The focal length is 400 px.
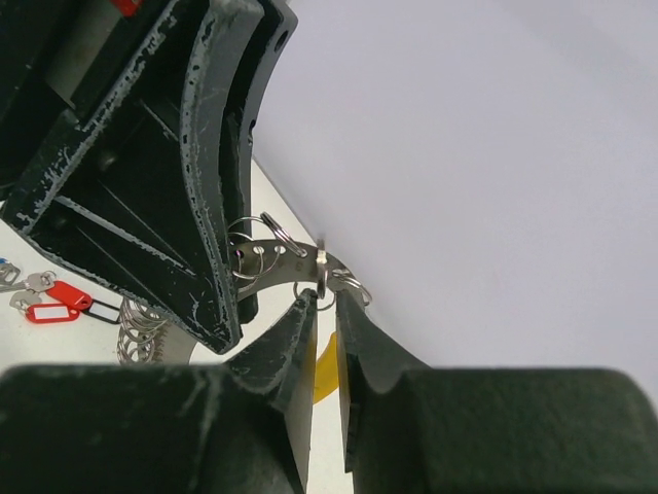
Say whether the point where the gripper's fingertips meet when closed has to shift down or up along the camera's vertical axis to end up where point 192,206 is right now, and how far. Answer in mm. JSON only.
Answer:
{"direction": "up", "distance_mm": 31}

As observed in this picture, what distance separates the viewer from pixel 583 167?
0.569m

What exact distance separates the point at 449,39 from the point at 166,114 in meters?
0.667

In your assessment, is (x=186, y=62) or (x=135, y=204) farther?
(x=135, y=204)

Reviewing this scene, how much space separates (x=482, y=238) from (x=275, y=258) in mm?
581

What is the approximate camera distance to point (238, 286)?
0.153 metres

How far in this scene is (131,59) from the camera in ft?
0.312

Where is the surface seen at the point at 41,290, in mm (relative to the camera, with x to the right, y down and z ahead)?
(-307, 43, 421)

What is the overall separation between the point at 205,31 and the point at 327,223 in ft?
2.441

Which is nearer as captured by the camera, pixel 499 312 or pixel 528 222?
pixel 528 222

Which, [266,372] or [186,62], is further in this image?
[186,62]

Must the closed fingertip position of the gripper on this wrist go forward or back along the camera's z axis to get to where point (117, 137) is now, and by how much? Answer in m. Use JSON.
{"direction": "back", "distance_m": 0.039}

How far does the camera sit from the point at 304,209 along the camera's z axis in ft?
2.831

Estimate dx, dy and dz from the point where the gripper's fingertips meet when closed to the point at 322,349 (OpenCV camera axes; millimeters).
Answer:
(-11, 138, 476)

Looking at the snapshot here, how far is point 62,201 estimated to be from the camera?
0.119m

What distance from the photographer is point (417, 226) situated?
0.722m

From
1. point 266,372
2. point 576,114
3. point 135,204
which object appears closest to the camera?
point 266,372

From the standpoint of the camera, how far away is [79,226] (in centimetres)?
13.4

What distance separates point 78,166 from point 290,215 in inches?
28.31

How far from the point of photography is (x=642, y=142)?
529 millimetres

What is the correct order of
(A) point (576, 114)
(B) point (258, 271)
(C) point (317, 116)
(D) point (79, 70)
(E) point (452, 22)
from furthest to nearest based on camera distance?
(C) point (317, 116), (E) point (452, 22), (A) point (576, 114), (B) point (258, 271), (D) point (79, 70)

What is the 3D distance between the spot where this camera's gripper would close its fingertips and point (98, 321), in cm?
39.3

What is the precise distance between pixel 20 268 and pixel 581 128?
73.2cm

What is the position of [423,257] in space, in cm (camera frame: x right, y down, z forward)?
(16.7, 1.4, 72.4)

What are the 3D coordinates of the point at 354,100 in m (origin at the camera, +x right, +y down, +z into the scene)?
(0.045, -0.286, 0.765)

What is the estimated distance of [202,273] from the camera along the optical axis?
0.450ft
